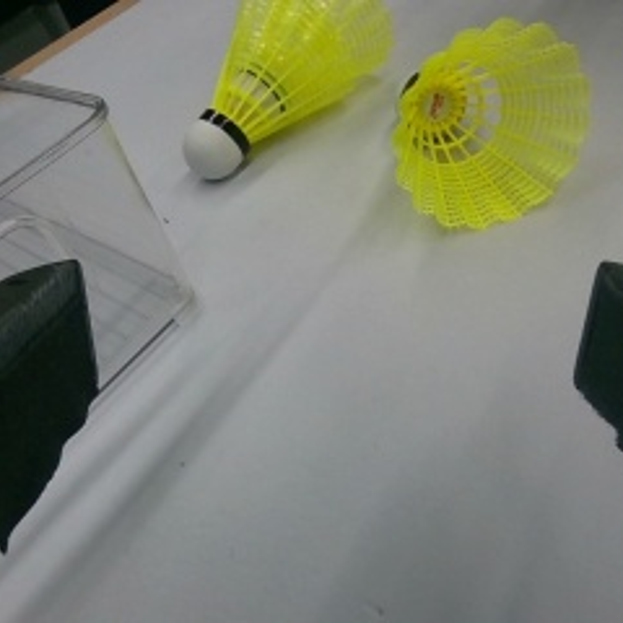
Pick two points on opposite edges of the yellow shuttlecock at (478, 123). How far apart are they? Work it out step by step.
Physical span ≈ 6.3 cm
Edge pixels: (401, 123), (587, 123)
Apparent span = 587 - 401 = 186 px
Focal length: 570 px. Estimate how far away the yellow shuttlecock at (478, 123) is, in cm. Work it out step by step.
Depth = focal length * physical span / apparent span = 570 * 6.3 / 186 = 19.3 cm
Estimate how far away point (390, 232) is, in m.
0.211
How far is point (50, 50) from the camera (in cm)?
48.8
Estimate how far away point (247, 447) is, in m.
0.162
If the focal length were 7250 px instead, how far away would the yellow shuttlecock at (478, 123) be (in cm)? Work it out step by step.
Depth = focal length * physical span / apparent span = 7250 * 6.3 / 186 = 245.6 cm
